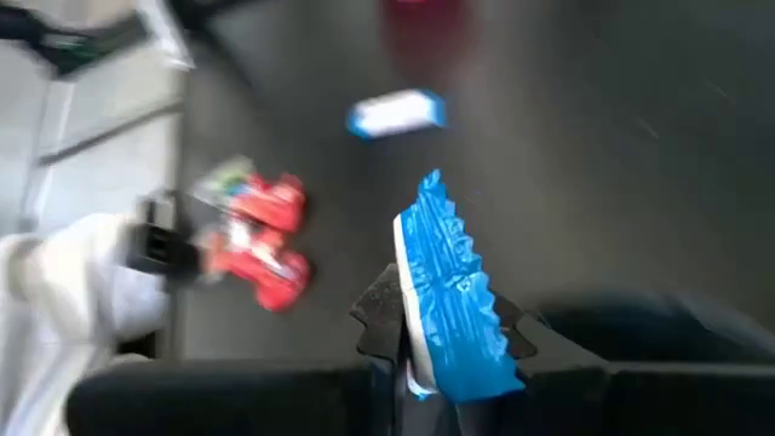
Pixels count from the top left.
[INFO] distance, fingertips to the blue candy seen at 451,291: 4 cm
